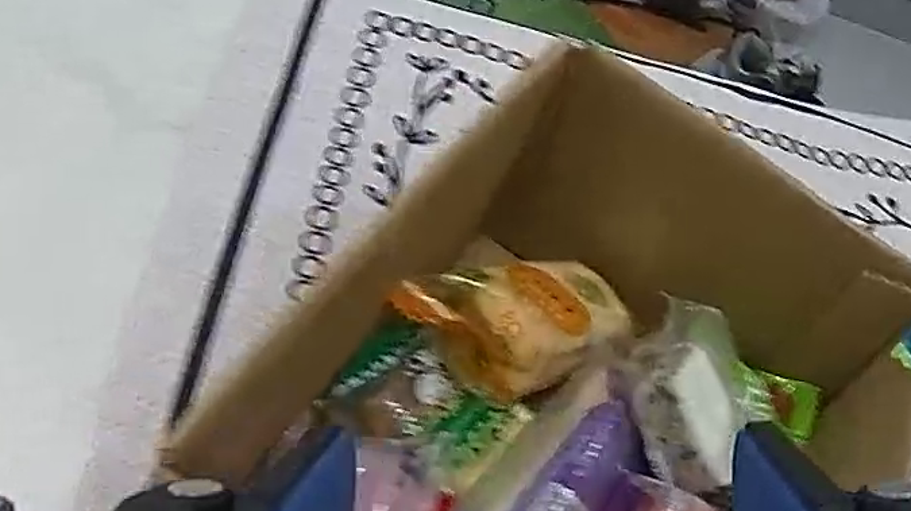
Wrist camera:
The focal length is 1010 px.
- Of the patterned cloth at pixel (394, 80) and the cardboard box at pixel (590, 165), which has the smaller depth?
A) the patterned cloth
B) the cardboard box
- B
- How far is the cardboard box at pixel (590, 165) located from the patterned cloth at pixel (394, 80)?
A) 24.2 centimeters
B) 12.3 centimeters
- B
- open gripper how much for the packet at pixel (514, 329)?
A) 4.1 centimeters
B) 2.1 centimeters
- A
